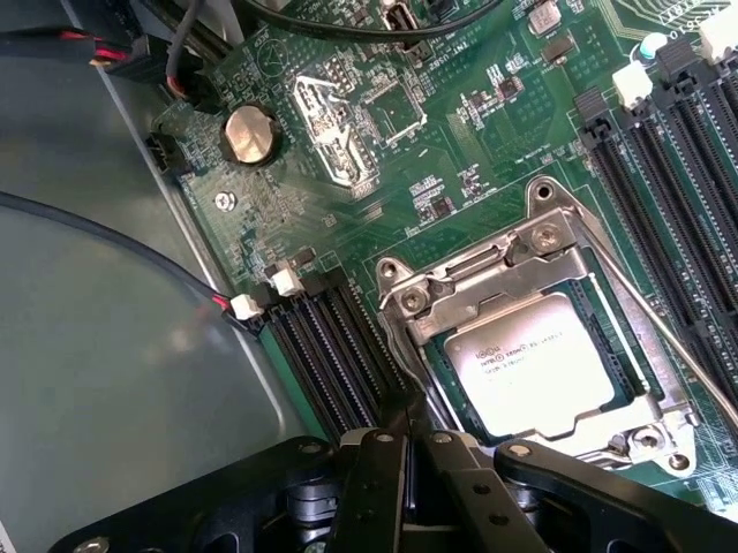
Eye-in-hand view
The true width of the thin square silver-topped cpu at <528, 368> is 42 mm.
From the thin square silver-topped cpu at <528, 368> to the motherboard at <377, 189> it is 77 mm.
The estimated depth of the motherboard at <377, 189> from the camera is 155 mm.
The thin square silver-topped cpu at <528, 368> has a depth from the camera of 143 mm.
